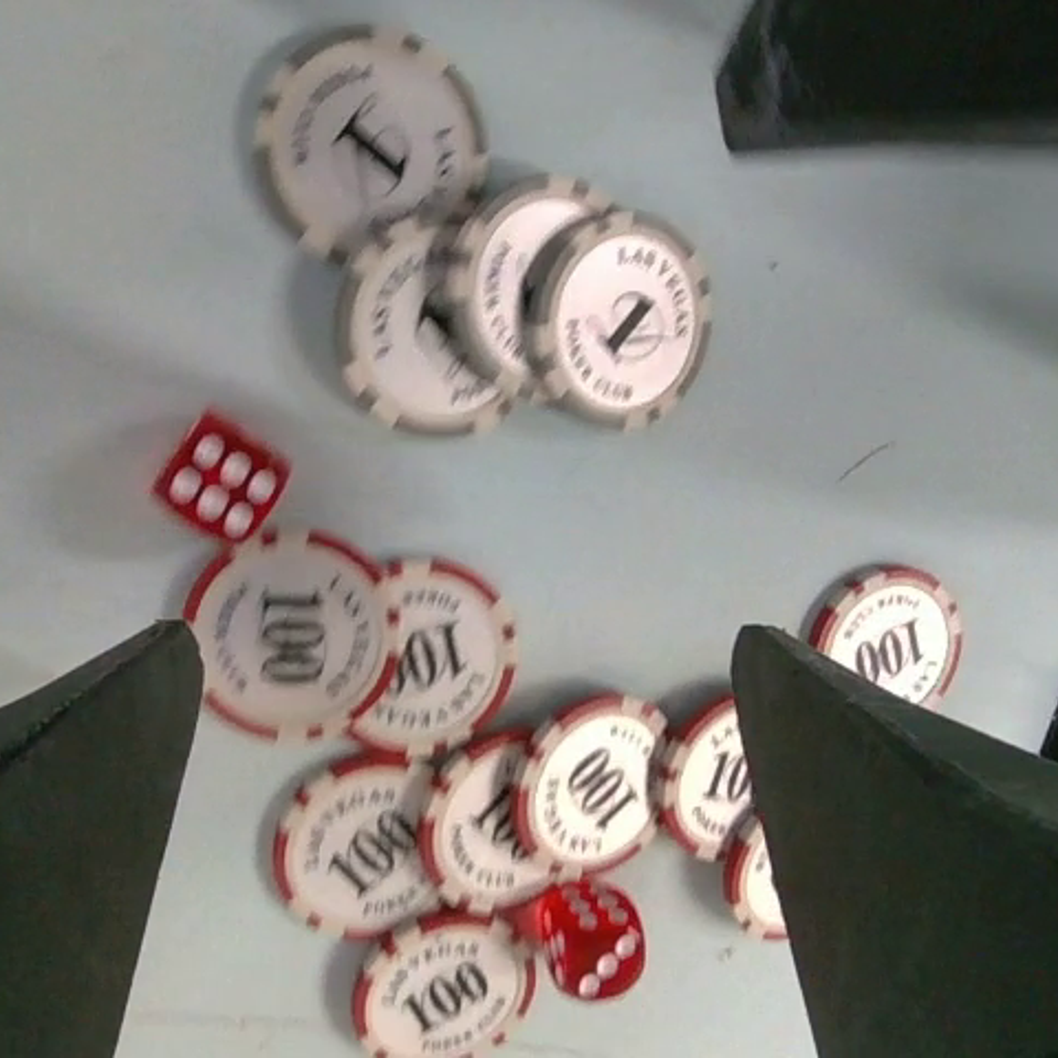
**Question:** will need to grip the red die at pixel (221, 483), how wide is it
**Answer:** 1.8 centimeters

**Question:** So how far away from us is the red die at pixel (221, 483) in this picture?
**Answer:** 15.4 centimeters

